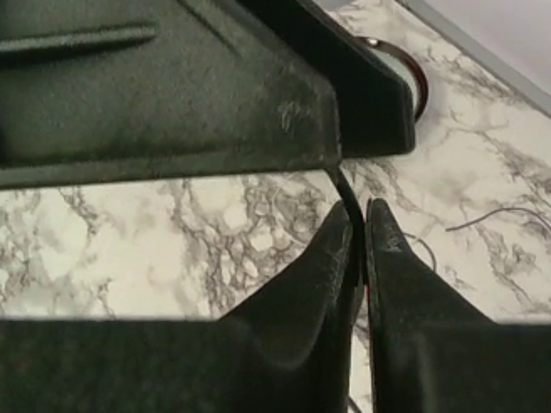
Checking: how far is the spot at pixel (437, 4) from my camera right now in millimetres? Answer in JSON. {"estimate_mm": 881}
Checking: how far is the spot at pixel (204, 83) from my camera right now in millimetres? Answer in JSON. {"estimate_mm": 97}
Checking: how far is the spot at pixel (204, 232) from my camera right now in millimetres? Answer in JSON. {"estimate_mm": 670}
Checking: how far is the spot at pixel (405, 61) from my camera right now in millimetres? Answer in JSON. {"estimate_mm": 740}
